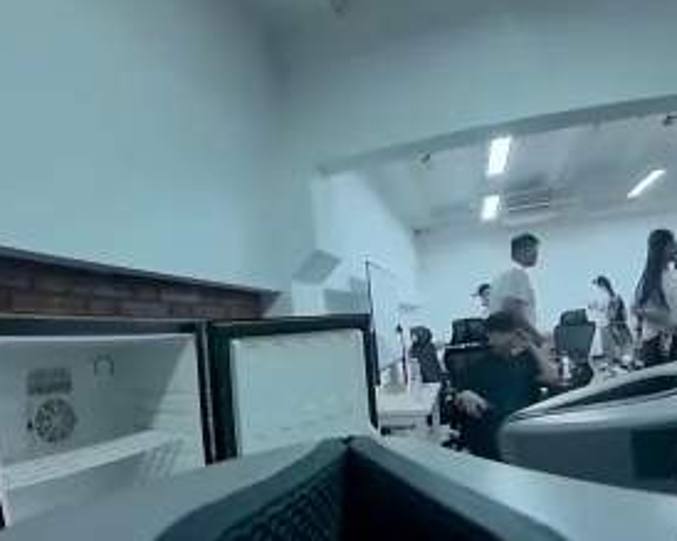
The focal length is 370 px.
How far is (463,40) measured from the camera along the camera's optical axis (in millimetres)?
1879

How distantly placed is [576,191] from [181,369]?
204.74 inches

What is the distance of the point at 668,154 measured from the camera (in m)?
3.630

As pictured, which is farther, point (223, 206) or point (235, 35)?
point (235, 35)

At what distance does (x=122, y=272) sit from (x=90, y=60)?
27.27 inches

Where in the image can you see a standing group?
(517,292)

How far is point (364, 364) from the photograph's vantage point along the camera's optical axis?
0.919 meters

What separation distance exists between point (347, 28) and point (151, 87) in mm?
1495

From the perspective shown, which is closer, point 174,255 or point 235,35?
point 174,255

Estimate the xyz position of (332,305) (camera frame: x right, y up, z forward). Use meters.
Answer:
(-0.043, -0.242, 2.588)

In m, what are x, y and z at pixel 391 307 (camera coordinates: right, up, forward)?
(0.509, -0.357, 3.540)

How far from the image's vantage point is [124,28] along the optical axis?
1.078 m

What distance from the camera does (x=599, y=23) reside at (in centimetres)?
159.5

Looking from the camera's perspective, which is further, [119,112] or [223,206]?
[223,206]

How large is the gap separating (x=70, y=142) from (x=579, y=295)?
532.6 centimetres

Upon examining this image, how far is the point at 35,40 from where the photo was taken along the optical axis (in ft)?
2.474

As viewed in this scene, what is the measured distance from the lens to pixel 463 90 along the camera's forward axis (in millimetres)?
1874

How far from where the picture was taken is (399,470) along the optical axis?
3.37 inches
